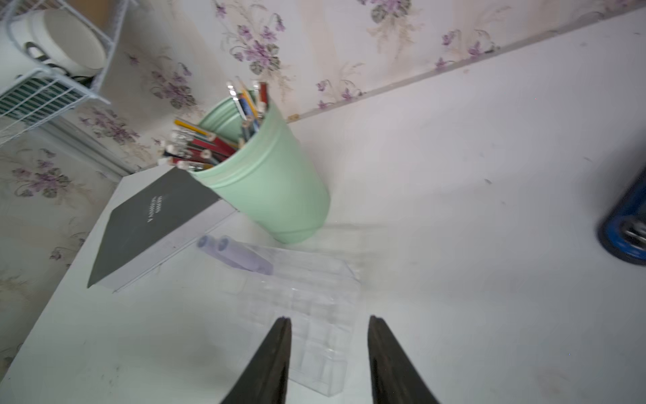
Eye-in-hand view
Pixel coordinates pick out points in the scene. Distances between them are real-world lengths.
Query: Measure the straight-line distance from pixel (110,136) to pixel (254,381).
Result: Approximately 753 mm
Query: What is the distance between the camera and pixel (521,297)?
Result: Approximately 200 mm
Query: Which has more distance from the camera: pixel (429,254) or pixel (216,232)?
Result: Pixel (216,232)
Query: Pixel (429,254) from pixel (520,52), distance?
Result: Approximately 333 mm
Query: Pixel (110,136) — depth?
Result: Approximately 568 mm
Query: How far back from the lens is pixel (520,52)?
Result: Approximately 340 mm
